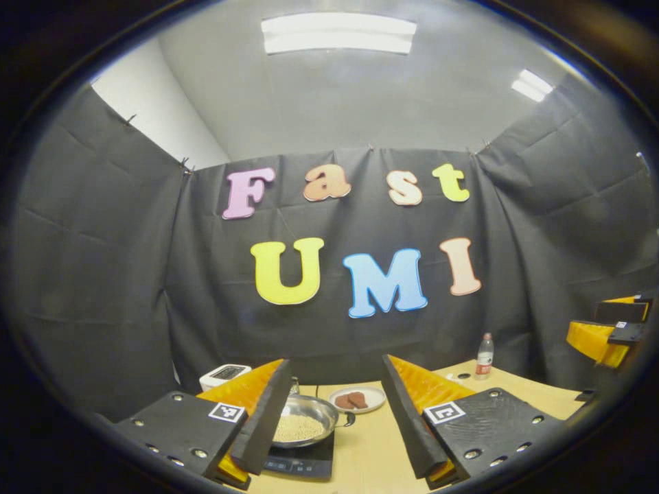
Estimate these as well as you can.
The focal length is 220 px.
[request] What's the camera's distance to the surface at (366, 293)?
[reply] Its depth is about 95.4 centimeters.
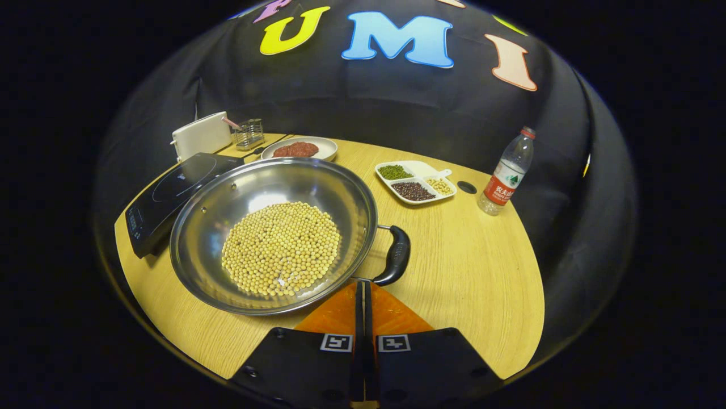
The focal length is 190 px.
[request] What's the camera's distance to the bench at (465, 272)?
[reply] Its depth is about 22.0 centimeters.
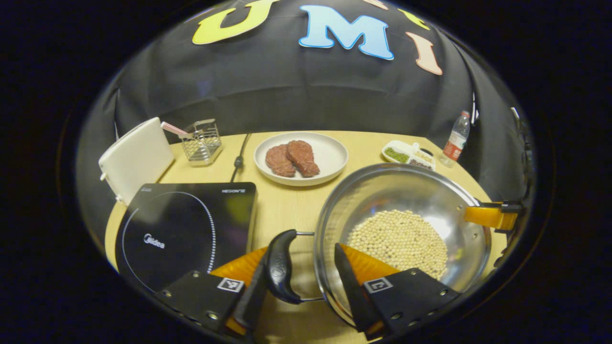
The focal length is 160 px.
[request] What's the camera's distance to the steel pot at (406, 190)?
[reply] Its depth is about 22.5 centimeters.
